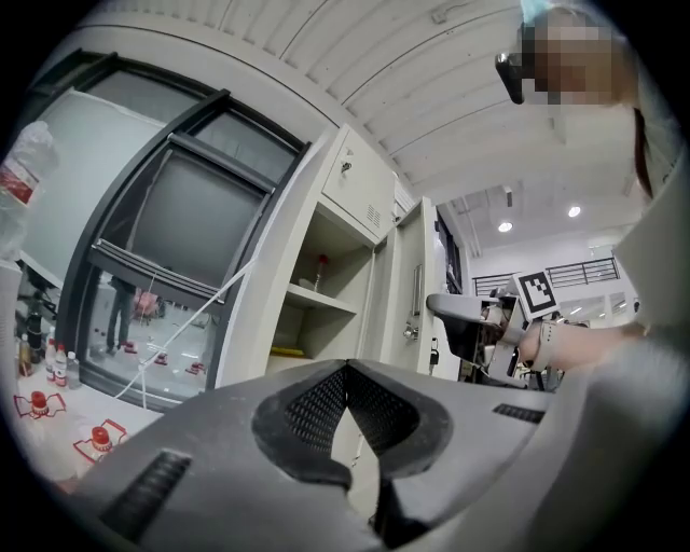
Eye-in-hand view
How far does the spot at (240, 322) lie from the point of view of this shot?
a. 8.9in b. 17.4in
b

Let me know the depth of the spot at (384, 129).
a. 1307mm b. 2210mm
a

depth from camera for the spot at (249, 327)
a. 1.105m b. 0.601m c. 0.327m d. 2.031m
c

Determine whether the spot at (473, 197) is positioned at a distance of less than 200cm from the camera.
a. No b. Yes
a

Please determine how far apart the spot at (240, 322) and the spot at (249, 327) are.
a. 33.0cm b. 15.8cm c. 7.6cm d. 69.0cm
b

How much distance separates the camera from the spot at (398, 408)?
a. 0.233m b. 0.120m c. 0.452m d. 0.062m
d

